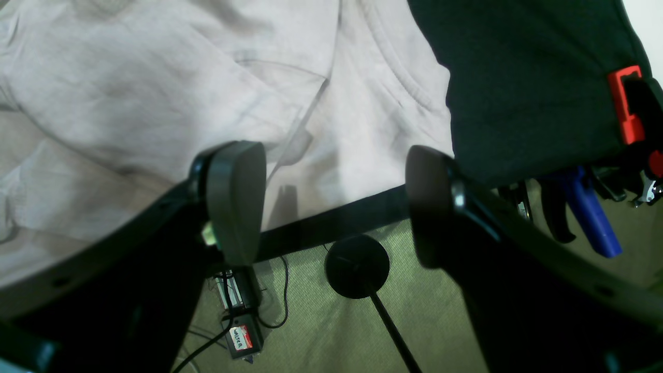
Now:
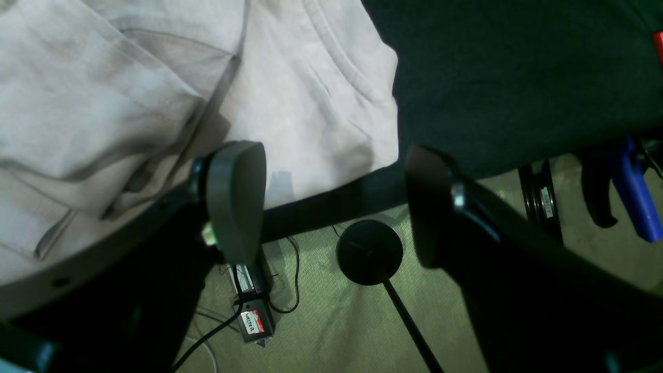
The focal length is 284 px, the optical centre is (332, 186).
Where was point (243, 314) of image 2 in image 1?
[232, 329]
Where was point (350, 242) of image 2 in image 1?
[338, 256]
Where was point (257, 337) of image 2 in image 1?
[245, 353]
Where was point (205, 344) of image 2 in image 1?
[191, 362]
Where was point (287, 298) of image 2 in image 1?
[275, 312]
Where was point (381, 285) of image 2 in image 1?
[368, 298]
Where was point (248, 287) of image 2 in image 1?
[237, 302]
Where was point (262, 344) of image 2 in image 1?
[250, 360]
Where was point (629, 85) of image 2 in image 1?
[574, 124]
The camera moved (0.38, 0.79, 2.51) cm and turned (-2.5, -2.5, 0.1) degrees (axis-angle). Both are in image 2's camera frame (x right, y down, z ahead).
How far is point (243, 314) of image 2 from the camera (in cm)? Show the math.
Same point in image 1: (232, 329)
Lens distortion: small
With the camera's turn undone = (232, 329) rotated by (2.5, 2.5, -0.1) degrees = (248, 312)
Parallax in x = 248 - 243 = 5 px, too small to triangulate
Depth ~ 83.3 cm
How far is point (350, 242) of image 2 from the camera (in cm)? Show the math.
Same point in image 1: (338, 256)
Lens distortion: small
With the camera's turn undone = (338, 256) rotated by (2.5, 2.5, -0.1) degrees = (350, 243)
Parallax in y = 243 - 242 = 1 px, too small to triangulate
Depth ~ 93.5 cm
